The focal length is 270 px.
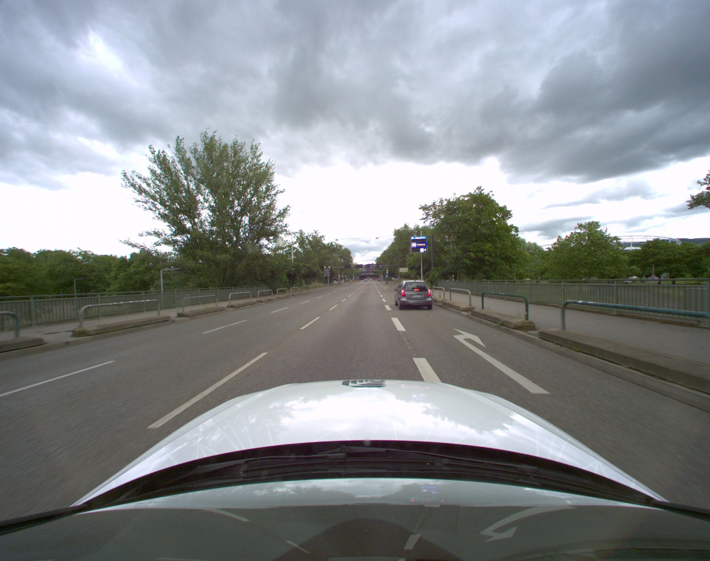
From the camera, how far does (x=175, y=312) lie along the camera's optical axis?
14.4 m

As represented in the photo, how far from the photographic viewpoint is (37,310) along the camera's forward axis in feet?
34.6

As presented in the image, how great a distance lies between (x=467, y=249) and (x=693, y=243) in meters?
83.6

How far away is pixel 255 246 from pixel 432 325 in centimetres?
2707

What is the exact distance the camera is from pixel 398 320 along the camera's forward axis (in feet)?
33.5

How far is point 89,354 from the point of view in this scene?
20.7 feet

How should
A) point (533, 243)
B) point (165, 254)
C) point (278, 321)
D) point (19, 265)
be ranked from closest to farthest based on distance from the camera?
point (278, 321) < point (165, 254) < point (19, 265) < point (533, 243)

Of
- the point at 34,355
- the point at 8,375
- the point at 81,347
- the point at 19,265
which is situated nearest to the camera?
the point at 8,375

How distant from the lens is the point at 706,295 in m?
6.73

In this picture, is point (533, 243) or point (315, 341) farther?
point (533, 243)

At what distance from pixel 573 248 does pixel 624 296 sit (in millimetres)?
54389

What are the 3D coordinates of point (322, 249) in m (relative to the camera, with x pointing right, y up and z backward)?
(-10.98, 8.48, -77.63)

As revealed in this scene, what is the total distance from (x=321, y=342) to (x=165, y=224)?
28127mm

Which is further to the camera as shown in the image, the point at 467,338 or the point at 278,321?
the point at 278,321

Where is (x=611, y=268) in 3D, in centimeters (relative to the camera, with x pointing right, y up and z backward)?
(4655, 191, -4910)

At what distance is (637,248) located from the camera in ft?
232

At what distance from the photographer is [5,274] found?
34453 mm

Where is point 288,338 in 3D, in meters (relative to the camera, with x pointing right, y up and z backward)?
(-1.93, -1.59, -7.12)

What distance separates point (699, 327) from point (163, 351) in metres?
13.2

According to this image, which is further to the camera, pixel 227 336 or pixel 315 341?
pixel 227 336

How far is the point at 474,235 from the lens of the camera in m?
31.9

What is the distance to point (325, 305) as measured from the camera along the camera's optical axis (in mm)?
17404

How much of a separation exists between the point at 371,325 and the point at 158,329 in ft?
26.2
